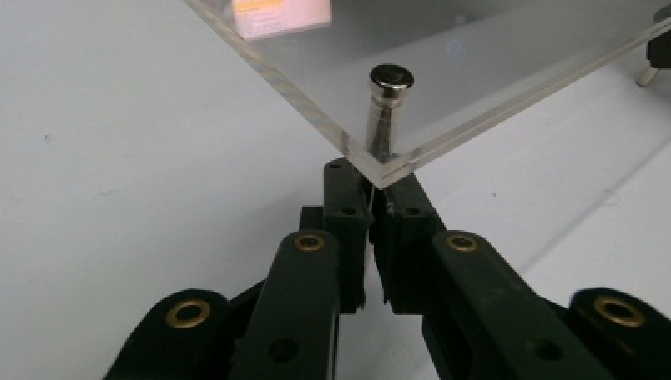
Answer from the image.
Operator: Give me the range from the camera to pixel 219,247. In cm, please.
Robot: 11.2 centimetres
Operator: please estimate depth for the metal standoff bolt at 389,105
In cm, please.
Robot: 8.7 centimetres
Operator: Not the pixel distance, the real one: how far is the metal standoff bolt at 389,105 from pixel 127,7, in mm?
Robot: 149 millimetres
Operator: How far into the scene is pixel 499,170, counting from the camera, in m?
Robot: 0.154 metres
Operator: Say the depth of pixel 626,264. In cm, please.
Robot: 14.0 centimetres
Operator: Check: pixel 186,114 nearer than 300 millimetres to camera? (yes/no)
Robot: Yes
